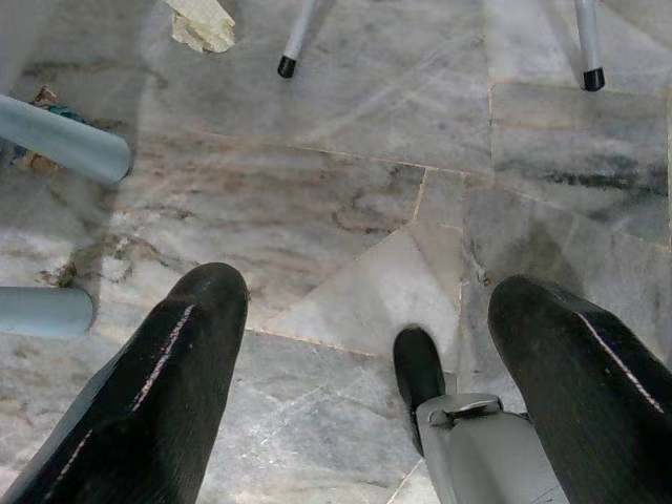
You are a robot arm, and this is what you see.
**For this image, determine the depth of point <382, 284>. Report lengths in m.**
approximately 0.685 m

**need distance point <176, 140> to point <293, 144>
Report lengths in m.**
approximately 0.208 m

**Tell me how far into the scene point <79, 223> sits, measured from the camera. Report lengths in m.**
approximately 0.746 m

